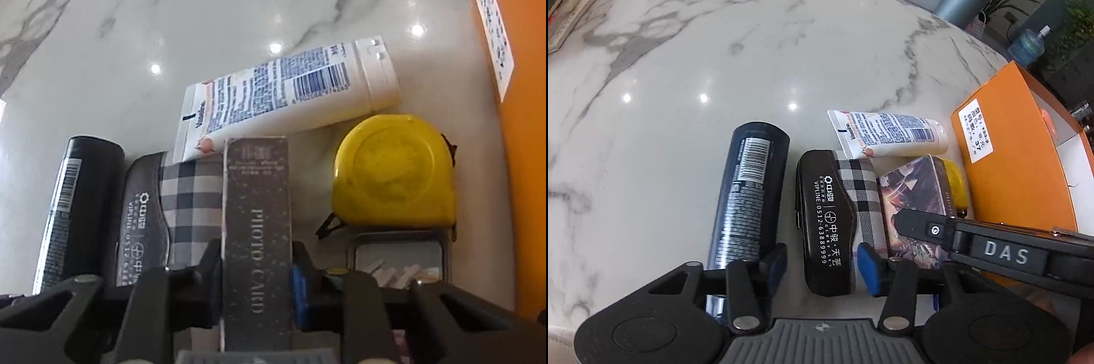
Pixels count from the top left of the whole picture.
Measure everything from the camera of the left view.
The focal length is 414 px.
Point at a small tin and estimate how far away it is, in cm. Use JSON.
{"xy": [399, 260], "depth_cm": 16.4}
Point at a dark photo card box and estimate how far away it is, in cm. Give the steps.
Position in the image: (257, 224)
Edge pixels: (222, 244), (292, 244)
Size in pixels = 292 - 222 = 70 px
Physical size ≈ 2.1 cm
Distance from the camera = focal length * physical size / size in pixels = 414 * 2.1 / 70 = 12.4 cm
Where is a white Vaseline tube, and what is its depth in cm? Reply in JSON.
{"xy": [292, 100], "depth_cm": 18.9}
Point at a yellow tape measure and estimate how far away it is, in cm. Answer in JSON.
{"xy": [394, 172], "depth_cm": 16.5}
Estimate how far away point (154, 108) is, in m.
0.251
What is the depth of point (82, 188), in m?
0.209
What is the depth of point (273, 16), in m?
0.248
